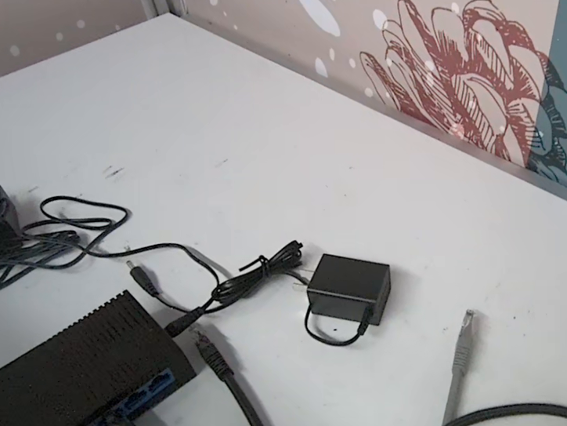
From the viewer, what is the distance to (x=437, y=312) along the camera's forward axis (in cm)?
35.5

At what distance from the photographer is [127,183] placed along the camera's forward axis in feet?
1.721

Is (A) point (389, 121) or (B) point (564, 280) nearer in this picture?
(B) point (564, 280)

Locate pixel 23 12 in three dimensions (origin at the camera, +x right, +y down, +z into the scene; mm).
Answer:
(-275, -208, 756)

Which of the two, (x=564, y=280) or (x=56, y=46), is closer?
(x=564, y=280)

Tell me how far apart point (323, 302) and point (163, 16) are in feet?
1.725

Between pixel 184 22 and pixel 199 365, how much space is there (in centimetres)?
49.9

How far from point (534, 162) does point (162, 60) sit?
0.431m

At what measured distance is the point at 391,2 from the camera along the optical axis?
0.536 m

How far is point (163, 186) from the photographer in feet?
1.687

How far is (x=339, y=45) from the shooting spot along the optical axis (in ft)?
2.038

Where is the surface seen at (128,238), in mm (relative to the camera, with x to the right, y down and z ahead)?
(-110, 21, 471)

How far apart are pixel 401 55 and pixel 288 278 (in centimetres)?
27.4

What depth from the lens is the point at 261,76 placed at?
0.630 meters

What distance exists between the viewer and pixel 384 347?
34.5 centimetres

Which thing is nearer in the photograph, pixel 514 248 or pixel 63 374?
pixel 63 374

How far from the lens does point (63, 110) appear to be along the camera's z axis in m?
0.632

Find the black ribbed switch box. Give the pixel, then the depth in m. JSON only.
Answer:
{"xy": [26, 422], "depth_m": 0.332}
